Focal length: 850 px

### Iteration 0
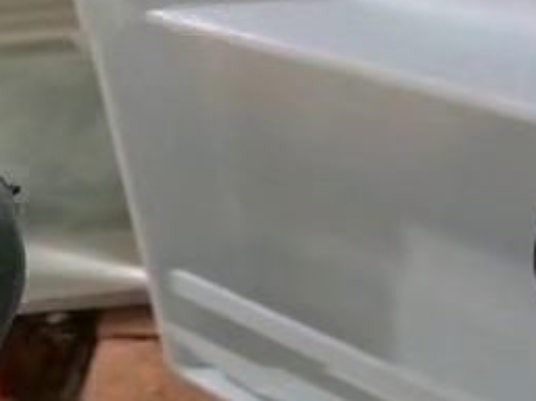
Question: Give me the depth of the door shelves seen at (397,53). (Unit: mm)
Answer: Roughly 437 millimeters.

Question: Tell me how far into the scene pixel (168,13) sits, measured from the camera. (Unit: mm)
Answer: 500 millimeters or so.

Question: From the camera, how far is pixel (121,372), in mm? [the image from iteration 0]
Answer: 864 millimeters from the camera.


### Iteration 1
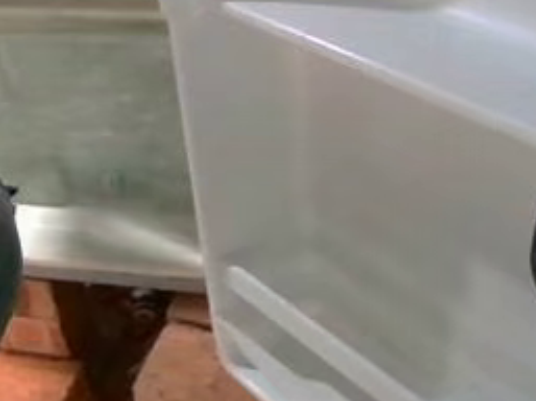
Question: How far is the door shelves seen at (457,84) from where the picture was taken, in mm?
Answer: 407 millimeters from the camera.

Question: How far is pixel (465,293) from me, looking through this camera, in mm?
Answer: Maybe 477 millimeters.

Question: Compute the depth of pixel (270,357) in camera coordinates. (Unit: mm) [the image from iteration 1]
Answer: 667 millimeters, roughly.

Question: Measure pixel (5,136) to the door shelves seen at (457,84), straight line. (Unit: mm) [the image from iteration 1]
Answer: Straight line: 641 millimeters.

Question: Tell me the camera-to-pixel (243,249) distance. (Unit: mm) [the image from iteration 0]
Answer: Estimated at 613 millimeters.

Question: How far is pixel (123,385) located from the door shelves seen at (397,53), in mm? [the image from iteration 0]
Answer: Close to 535 millimeters.

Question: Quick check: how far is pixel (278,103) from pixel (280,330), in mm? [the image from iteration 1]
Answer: About 199 millimeters.

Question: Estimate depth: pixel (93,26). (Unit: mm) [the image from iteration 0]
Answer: Depth: 521 millimeters.

